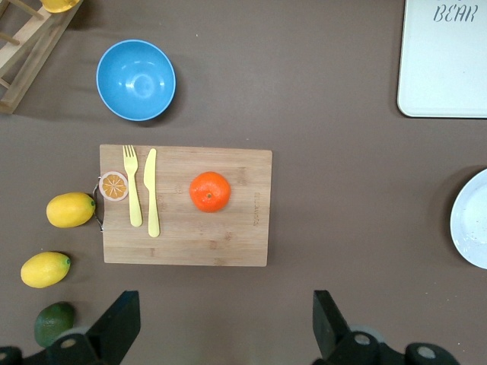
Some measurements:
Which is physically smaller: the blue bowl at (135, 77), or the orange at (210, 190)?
orange

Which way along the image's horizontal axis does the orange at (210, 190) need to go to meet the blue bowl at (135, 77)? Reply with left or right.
left

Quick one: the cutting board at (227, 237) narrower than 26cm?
nope

